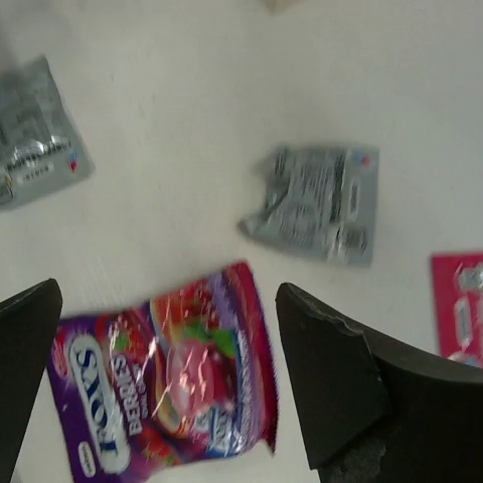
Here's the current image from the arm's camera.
Nearest to the fingers out of the silver-grey packet at [33, 151] and the small pink-red packet at [469, 282]?
the silver-grey packet
